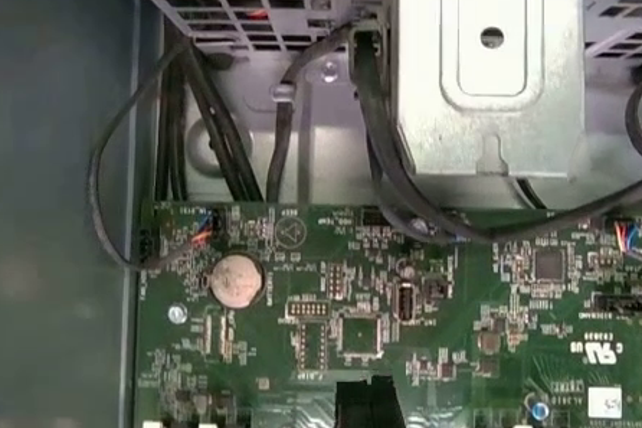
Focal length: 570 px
**Question:** If the camera turned toward the metal drive cage @ [493, 48] and badly overshot, from which edge of the view would the metal drive cage @ [493, 48] leave, left or right?
**Answer:** Left

**Question:** With y pointing up, when moving the mouse from the coin battery @ [235, 280] to the metal drive cage @ [493, 48], is the vertical offset negative or positive?
**Answer:** Positive

**Question:** The gripper is over the metal drive cage @ [493, 48] and must go to the coin battery @ [235, 280]. Which way across the image should it move, right or left?
**Answer:** Left

**Question:** Which wording, farther from or closer to, turns 'the coin battery @ [235, 280] is ___ the lens than the metal drive cage @ [493, 48]' into a correct statement?
**Answer:** Farther from

